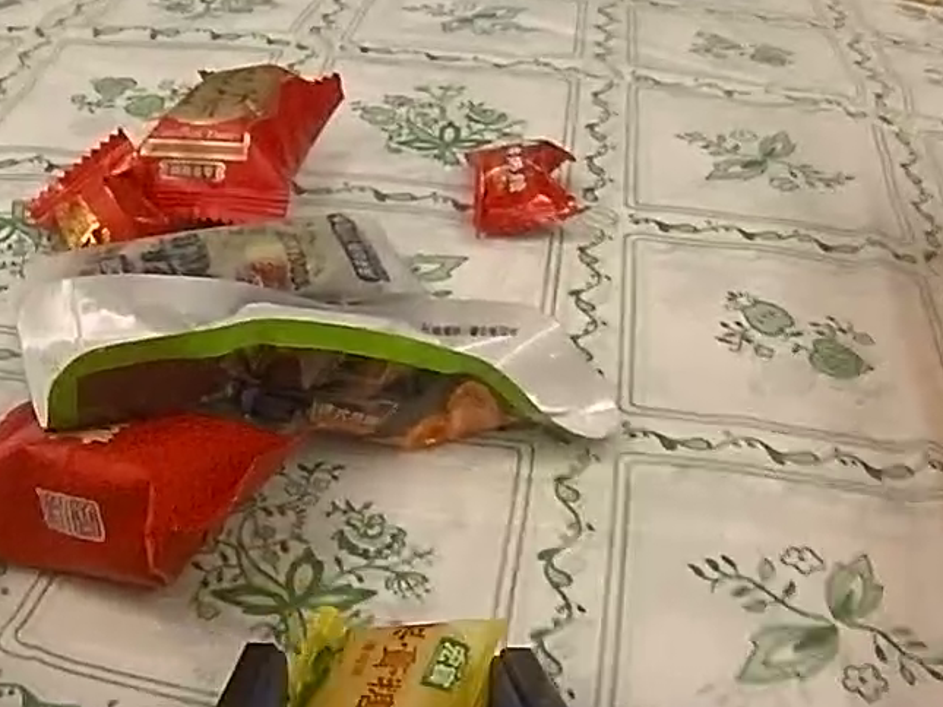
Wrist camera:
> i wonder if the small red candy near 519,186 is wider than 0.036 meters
no
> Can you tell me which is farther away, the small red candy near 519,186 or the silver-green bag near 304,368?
the small red candy
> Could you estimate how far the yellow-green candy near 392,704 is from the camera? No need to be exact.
about 0.14 meters
